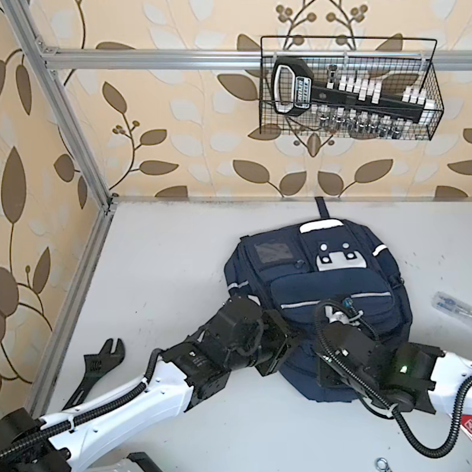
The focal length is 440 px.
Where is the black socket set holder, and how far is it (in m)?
(295, 90), 0.876 m
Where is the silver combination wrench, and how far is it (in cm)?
(382, 464), 79.9 cm
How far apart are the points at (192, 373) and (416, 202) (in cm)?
86.6
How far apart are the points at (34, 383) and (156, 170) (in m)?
0.596
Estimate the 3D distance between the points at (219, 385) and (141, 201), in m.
0.762
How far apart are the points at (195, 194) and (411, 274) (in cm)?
63.5
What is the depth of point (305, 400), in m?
0.841
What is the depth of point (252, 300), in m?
0.663
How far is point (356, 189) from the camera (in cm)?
124.4
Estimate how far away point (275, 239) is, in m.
1.055
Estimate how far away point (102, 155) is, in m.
1.165
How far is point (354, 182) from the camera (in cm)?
122.8
